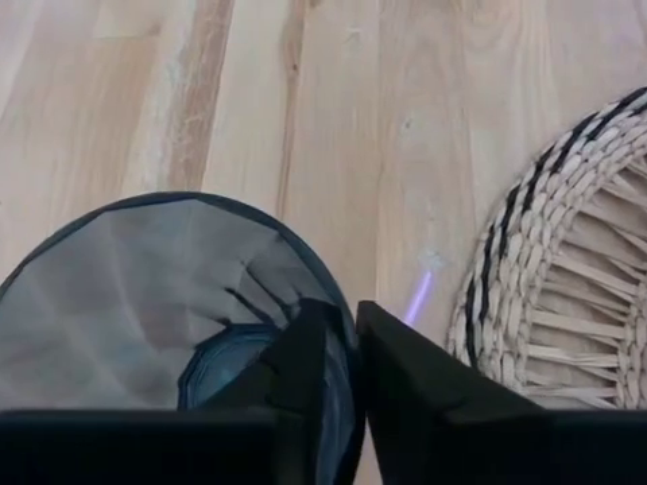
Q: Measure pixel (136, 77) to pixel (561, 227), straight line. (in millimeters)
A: approx. 251 millimeters
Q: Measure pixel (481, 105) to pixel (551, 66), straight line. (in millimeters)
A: approx. 46 millimeters
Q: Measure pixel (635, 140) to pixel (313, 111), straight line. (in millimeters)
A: approx. 159 millimeters
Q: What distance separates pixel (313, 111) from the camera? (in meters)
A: approx. 0.245 meters
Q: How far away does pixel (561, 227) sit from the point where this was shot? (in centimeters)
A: approx. 20.6 centimeters
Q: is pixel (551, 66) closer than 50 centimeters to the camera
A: yes
